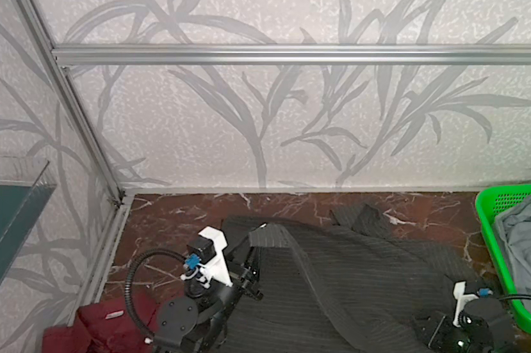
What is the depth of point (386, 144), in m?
1.186
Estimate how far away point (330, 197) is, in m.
1.250
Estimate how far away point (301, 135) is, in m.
1.159
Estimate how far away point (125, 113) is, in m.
1.105
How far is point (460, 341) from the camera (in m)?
0.798
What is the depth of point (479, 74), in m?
1.041
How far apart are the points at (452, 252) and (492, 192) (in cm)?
17.3
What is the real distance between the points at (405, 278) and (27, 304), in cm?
78.1
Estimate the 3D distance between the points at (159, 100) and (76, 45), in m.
0.192
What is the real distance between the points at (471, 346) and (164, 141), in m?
0.860
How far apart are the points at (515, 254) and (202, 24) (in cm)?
82.1
